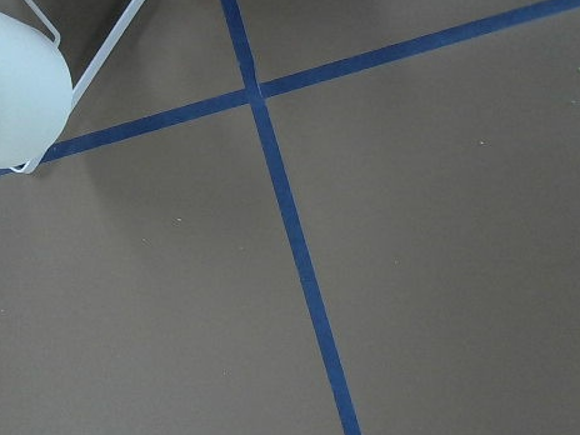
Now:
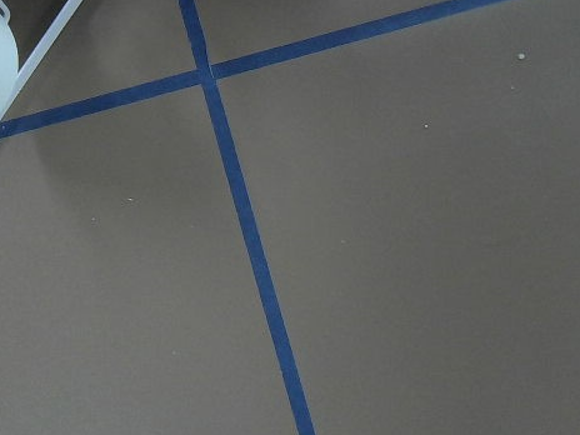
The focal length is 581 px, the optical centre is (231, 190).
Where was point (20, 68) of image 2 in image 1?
[72, 92]
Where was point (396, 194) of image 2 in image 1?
[451, 213]
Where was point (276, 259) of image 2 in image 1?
[327, 279]
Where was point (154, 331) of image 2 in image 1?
[204, 351]
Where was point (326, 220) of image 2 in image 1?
[378, 240]
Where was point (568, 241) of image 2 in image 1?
out of view
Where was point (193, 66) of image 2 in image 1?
[241, 86]
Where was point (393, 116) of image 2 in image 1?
[447, 133]
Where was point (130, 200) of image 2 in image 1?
[180, 220]
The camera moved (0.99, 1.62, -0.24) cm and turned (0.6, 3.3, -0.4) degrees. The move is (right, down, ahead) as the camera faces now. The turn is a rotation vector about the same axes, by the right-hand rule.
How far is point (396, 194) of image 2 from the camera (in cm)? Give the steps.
In image 1: (451, 213)
Lens distortion: small
With the camera's turn undone = (451, 213) rotated by (-0.6, -3.3, 0.4) degrees = (413, 220)
Disparity in y = 220 - 194 = 26 px
Pixels from centre = 220 - 190 = 30 px
Depth = (focal length * move down - pixels from centre * move ahead) / disparity = (581 * 1.62 - 30 * (-0.24)) / 26 = (941.22 - (-7.2)) / 26 = 948.42 / 26 = 36.5 cm
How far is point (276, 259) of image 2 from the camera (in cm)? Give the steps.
In image 1: (327, 279)
Lens distortion: small
With the camera's turn undone = (327, 279) rotated by (-0.6, -3.3, 0.4) degrees = (292, 285)
Disparity in y = 285 - 259 = 26 px
Pixels from centre = 285 - 190 = 95 px
Depth = (focal length * move down - pixels from centre * move ahead) / disparity = (581 * 1.62 - 95 * (-0.24)) / 26 = (941.22 - (-22.8)) / 26 = 964.02 / 26 = 37.1 cm
